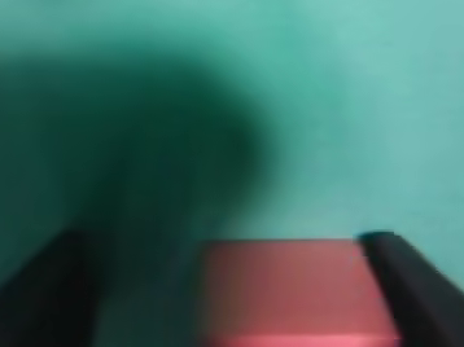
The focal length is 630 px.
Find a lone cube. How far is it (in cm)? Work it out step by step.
Position in the image: (296, 325)
Endpoints: (201, 330), (395, 330)
Size in the image = 395 − 201 = 194 px
Real size ≈ 2.9 cm
Depth = focal length × real size / size in the image = 630 × 2.9 / 194 = 9.4 cm
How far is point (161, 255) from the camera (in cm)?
12.2
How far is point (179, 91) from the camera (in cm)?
11.4
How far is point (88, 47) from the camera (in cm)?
11.1
